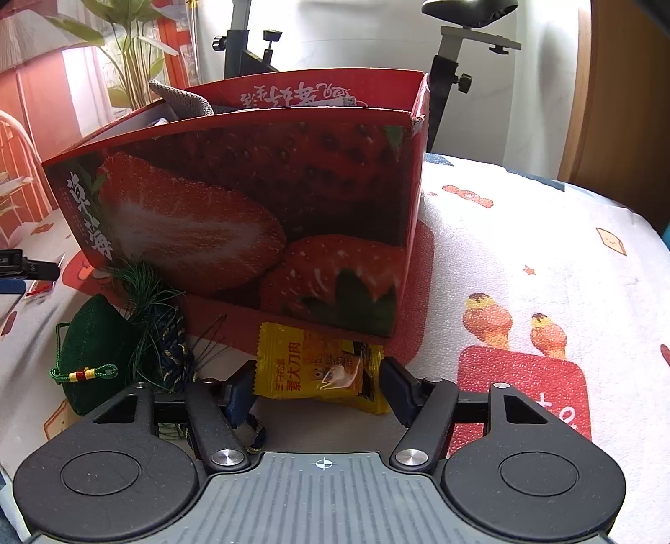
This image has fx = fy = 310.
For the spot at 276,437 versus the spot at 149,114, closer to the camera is the spot at 276,437.
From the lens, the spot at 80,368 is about 13.0 centimetres away.
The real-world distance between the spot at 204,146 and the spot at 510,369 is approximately 20.3 centimetres.
